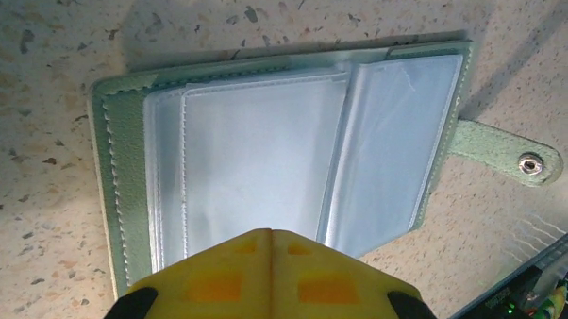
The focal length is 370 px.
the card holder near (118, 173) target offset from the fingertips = left 39 millimetres, then up 18 millimetres, then forward 7 millimetres
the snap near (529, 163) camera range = 173 millimetres
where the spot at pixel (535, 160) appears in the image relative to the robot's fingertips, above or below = above
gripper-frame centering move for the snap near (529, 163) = right 123 millimetres, then down 26 millimetres
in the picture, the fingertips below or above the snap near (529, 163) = below
